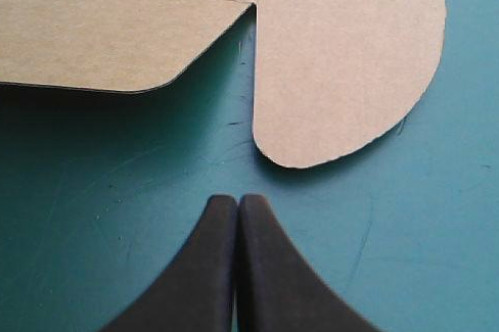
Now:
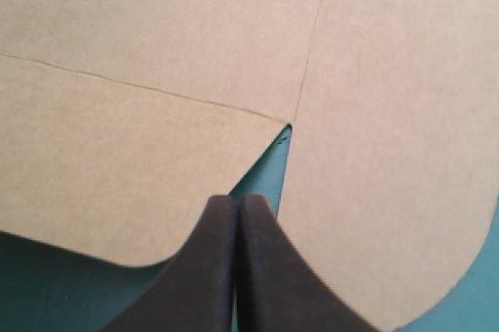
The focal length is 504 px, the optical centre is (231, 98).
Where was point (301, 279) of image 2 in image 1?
on the gripper
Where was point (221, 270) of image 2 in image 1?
on the gripper
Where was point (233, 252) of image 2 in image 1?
on the gripper
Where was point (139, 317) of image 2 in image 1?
on the gripper
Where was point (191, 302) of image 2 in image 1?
on the gripper
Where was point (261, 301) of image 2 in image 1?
on the gripper
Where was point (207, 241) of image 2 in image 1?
on the gripper
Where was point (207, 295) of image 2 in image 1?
on the gripper
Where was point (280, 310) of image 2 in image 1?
on the gripper
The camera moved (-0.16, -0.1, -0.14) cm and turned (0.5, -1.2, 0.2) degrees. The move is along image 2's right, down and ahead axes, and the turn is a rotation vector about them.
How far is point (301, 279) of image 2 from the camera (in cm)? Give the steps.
Match in image 1: it moves with the camera, so can't triangulate
Depth by eye ≈ 8.2 cm
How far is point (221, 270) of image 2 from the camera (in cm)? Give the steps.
Match in image 1: it moves with the camera, so can't triangulate
Depth by eye ≈ 8.5 cm
